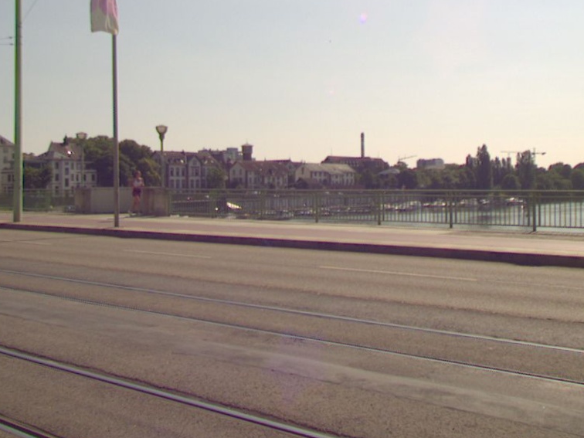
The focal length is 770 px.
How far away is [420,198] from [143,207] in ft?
40.9

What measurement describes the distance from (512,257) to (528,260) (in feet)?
0.97

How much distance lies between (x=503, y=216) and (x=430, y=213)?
243 cm

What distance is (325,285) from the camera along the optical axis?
1142cm

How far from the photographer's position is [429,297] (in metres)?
10.2

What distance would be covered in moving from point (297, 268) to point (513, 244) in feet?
18.2

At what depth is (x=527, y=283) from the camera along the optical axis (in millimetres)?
11659

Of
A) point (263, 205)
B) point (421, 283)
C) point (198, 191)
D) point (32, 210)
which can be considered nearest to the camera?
point (421, 283)

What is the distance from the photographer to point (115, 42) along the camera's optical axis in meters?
24.1

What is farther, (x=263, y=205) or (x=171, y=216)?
(x=171, y=216)

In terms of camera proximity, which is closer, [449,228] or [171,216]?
[449,228]

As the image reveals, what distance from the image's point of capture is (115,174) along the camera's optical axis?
79.2 ft

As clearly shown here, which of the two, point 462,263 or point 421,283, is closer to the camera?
point 421,283

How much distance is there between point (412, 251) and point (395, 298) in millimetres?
6521

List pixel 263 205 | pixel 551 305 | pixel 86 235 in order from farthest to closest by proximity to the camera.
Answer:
pixel 263 205 > pixel 86 235 > pixel 551 305

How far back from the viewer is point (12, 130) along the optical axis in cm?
2798

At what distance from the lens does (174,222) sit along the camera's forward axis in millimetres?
27465

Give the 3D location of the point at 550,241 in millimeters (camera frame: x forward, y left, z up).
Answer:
(17637, -5879, -478)

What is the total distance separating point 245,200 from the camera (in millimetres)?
27047

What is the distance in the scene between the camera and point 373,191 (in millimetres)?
23366

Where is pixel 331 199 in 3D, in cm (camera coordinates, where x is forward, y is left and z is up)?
(2454, -127, 61)

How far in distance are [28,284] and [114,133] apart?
13.9 m

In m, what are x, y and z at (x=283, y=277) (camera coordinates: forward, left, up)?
(12.49, 0.14, -0.91)
